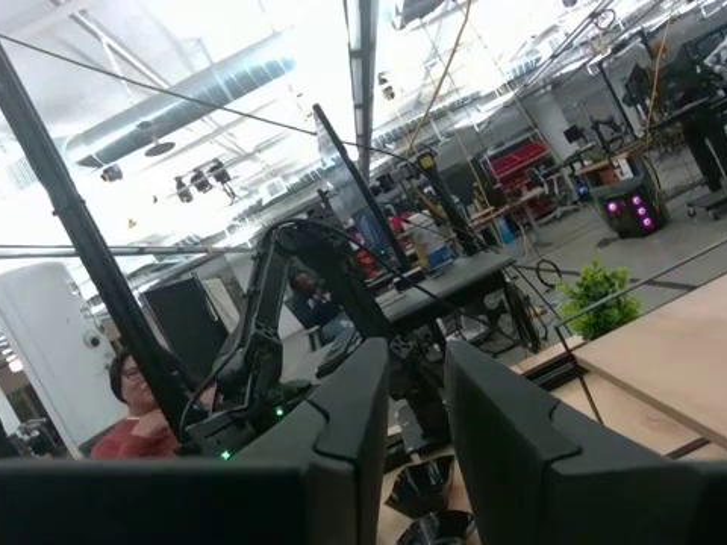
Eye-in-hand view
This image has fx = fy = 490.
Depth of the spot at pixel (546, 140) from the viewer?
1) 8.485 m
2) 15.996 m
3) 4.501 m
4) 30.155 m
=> 3
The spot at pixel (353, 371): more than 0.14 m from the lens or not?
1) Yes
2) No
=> 2
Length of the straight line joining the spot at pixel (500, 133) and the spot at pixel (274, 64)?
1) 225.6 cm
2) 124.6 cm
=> 1
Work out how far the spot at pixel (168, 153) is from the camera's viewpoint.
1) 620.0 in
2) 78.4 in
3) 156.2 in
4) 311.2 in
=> 3
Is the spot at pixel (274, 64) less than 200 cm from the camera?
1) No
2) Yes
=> 1
